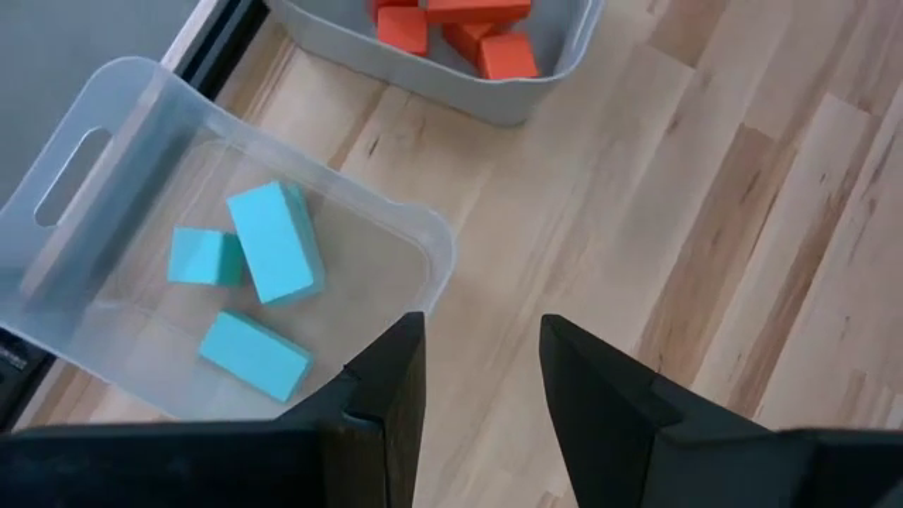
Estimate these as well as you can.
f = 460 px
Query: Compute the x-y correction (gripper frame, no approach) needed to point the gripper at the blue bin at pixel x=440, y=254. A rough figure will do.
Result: The alignment correction needed for the blue bin at pixel x=440, y=254 in the gripper's own frame is 2 cm left and 4 cm down.
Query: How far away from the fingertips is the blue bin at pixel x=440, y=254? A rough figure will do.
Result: About 18 cm from the blue bin at pixel x=440, y=254.
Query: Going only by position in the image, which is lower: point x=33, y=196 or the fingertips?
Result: In the image, the fingertips appear lower than point x=33, y=196.
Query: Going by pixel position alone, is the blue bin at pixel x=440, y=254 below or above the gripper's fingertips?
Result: In the picture, the blue bin at pixel x=440, y=254 is above the gripper's fingertips.
